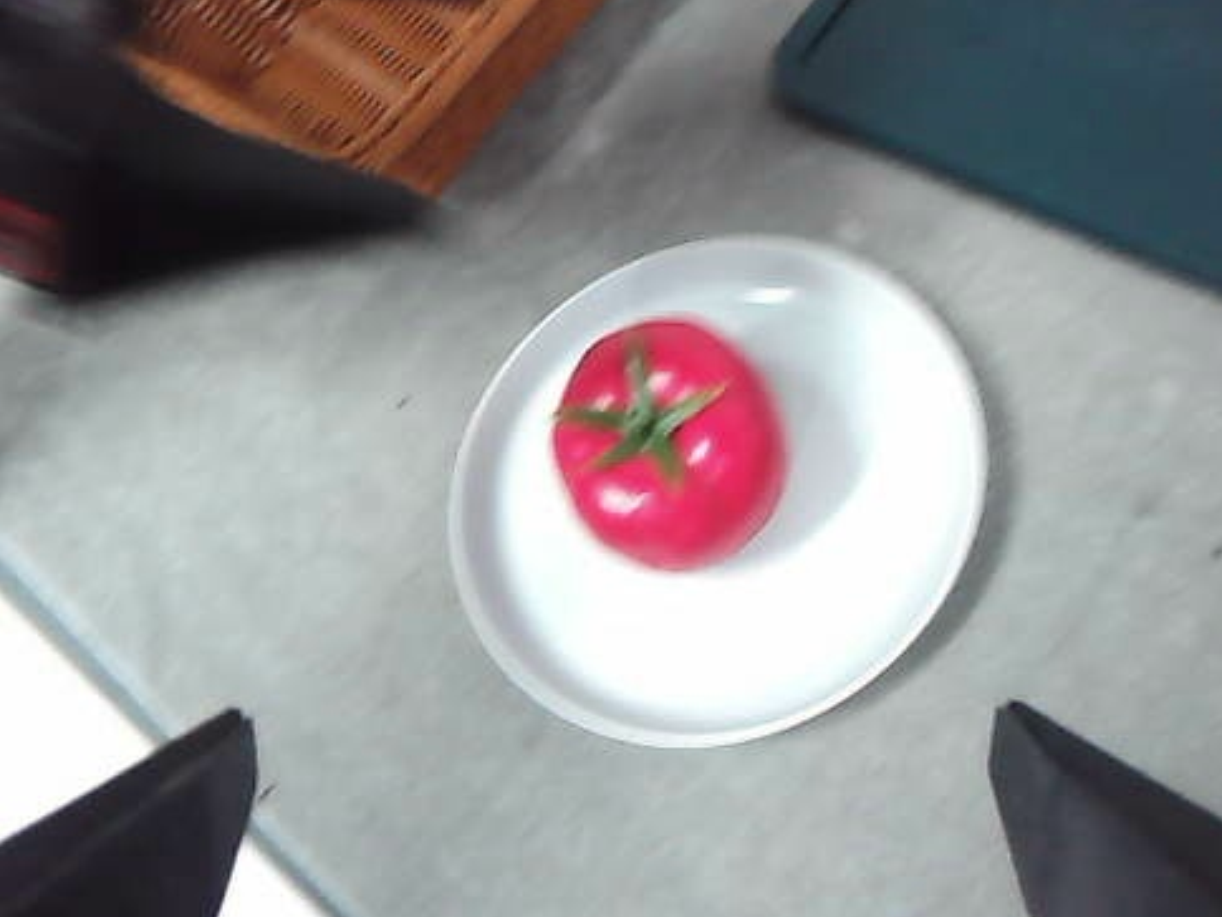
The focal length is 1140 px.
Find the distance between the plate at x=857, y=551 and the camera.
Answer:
It's roughly 375 mm from the lens.
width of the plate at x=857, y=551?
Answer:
The plate at x=857, y=551: about 189 mm.
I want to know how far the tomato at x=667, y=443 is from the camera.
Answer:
The camera is 343 mm from the tomato at x=667, y=443.
